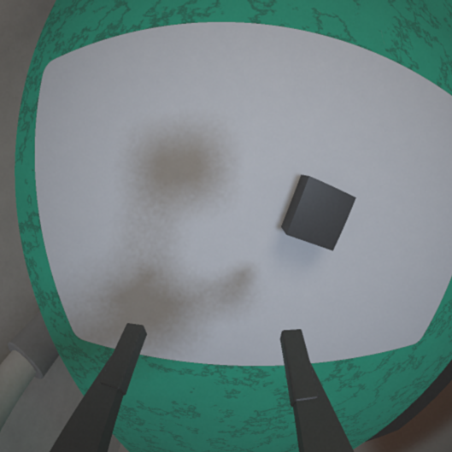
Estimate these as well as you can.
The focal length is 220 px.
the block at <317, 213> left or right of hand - Right.
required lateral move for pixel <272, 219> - Right.
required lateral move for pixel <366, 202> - Right.
